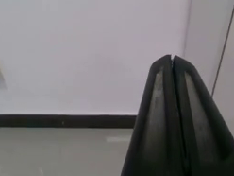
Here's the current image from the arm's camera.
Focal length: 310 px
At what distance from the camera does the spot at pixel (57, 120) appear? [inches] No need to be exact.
34 inches
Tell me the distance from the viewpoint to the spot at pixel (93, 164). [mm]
817 millimeters
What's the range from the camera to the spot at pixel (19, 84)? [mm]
776 millimeters
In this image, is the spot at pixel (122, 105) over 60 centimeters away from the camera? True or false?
true
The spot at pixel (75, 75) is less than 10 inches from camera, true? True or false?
false
